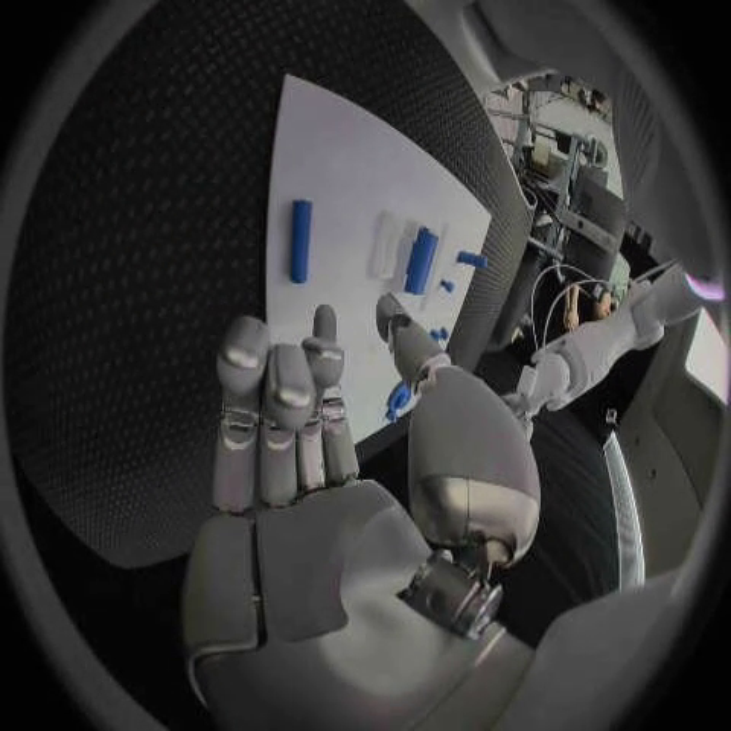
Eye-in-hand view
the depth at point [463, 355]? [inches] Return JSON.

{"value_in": 23.5}

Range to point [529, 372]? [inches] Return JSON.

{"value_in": 13.0}

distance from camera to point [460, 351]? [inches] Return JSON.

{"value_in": 21.8}

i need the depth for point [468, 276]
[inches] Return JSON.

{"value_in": 14.3}

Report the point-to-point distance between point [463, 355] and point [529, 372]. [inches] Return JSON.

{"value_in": 10.6}

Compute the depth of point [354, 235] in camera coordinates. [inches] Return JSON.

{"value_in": 7.1}

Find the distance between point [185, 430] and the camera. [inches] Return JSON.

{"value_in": 6.2}

